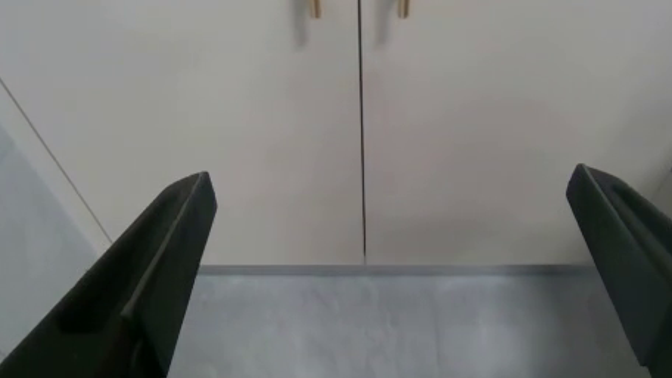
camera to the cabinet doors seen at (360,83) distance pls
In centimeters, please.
52.1 centimeters
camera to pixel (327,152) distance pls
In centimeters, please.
59.6 centimeters
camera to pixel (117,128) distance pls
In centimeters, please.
57.2 centimeters
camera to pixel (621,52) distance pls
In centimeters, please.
48.4 centimeters
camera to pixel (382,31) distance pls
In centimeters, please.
47.6 centimeters
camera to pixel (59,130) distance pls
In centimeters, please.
57.5 centimeters
